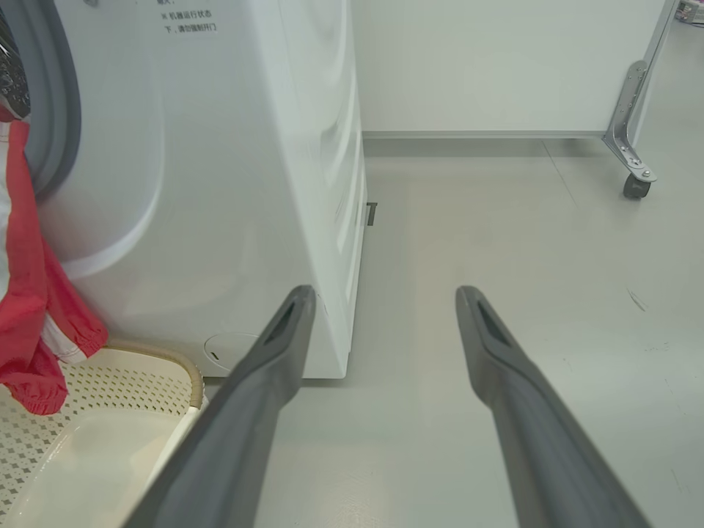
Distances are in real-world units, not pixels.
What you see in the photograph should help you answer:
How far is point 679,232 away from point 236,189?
0.795m

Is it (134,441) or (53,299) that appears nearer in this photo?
(53,299)

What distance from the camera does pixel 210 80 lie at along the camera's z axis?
0.220 m

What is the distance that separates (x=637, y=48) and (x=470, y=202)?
1.404 feet

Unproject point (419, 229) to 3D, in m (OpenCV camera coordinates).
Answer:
(0.136, -0.069, 0.725)

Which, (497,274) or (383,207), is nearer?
(497,274)

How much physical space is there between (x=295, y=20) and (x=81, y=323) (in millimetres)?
340

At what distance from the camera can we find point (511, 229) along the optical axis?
696mm

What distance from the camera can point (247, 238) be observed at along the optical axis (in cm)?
30.0

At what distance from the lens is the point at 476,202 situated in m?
0.775

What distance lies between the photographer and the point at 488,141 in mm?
970

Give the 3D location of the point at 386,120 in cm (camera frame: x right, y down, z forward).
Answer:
(8.0, -32.8, 84.6)

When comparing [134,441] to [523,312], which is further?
[523,312]

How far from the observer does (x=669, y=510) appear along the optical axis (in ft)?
1.074

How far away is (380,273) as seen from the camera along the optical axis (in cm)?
64.2

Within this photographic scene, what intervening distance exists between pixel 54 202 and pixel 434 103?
0.723 meters

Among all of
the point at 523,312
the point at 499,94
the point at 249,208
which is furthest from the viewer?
the point at 499,94

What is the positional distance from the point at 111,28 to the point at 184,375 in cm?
30.0

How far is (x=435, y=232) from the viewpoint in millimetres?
713

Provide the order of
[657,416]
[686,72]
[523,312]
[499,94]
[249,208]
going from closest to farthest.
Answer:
[249,208], [657,416], [523,312], [499,94], [686,72]

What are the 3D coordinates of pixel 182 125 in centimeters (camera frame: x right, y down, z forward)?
(-10.8, -8.8, 24.0)

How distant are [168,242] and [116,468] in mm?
316

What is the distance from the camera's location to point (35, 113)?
259 mm
